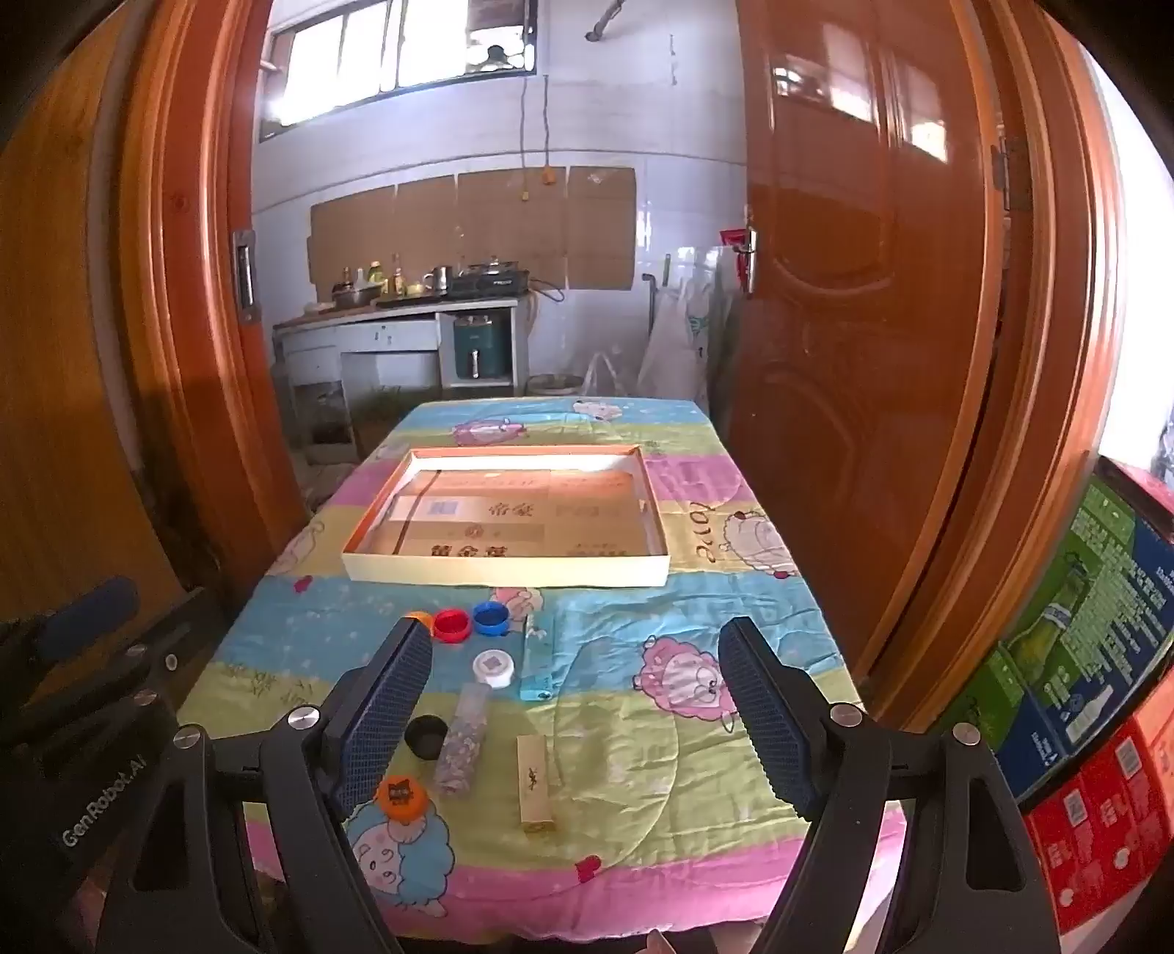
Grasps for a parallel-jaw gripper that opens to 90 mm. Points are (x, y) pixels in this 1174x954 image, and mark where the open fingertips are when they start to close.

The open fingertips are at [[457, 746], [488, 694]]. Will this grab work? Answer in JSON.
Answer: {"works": false, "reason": "too_narrow"}

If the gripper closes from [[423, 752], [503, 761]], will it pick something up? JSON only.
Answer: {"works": true}

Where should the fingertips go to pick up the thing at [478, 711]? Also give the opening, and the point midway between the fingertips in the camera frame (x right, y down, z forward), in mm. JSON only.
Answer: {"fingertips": [[444, 713], [506, 725]], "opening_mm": 43, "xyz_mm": [-69, 144, 271]}

